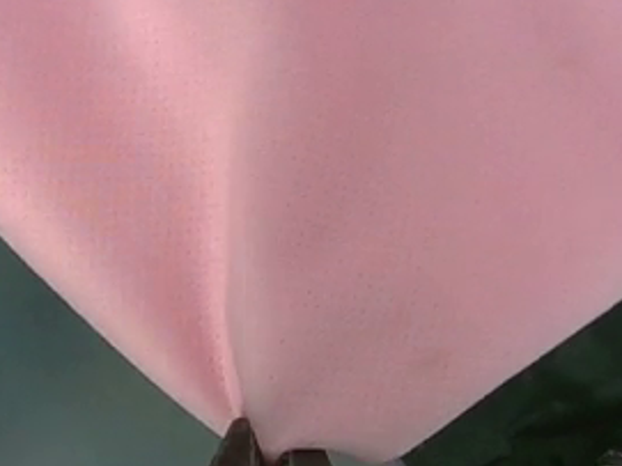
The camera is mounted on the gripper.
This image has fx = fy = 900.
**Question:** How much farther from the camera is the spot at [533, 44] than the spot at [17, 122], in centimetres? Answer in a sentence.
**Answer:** My estimate is 2.4 cm.

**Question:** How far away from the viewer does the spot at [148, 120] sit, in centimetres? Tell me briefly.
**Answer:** Around 16.2 cm.

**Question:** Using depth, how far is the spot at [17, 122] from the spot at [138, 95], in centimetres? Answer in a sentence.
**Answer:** That's roughly 2.2 cm.

